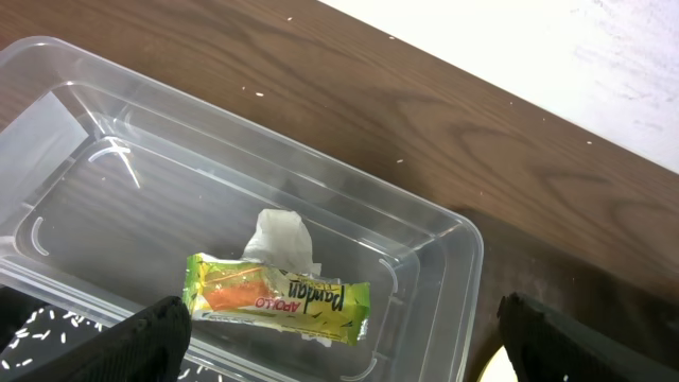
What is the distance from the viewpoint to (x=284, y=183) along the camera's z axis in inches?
11.16

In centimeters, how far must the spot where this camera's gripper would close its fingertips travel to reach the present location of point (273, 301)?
15.9

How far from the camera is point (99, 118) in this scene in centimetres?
28.4

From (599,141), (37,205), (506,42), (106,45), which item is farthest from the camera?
(599,141)

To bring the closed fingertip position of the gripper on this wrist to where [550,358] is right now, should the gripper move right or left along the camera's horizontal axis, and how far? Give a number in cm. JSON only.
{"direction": "right", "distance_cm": 4.7}

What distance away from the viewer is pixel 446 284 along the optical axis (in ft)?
0.799

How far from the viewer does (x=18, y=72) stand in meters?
0.222

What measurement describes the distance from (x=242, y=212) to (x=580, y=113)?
16.79 inches

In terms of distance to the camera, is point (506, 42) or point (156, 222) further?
point (506, 42)

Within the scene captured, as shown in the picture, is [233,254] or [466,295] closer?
[466,295]

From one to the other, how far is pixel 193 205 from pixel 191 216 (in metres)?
0.011

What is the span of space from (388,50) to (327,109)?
12.9 centimetres

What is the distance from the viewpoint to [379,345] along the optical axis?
0.278m

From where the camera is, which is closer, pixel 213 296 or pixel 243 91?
pixel 213 296

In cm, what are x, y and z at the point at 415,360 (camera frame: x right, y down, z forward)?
(5.1, 11.9, 24.2)

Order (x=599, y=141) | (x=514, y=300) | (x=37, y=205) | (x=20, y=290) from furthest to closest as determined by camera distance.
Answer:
(x=599, y=141), (x=37, y=205), (x=20, y=290), (x=514, y=300)

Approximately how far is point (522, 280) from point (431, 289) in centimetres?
12.6

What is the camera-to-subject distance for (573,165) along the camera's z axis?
0.415 m

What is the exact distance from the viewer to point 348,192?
25.2cm

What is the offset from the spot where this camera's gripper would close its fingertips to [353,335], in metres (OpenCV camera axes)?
(0.009, 0.064, 0.139)

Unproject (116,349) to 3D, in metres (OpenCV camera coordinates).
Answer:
(-0.044, 0.031, 0.066)

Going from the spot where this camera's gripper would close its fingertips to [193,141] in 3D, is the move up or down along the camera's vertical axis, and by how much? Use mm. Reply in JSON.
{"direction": "up", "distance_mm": 74}

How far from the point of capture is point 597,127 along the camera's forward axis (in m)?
0.439

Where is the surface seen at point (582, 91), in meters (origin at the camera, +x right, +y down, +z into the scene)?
(0.287, -0.120, 0.407)

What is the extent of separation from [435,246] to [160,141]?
0.800 feet

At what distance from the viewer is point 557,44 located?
37.5 cm

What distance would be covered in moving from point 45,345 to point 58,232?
81 millimetres
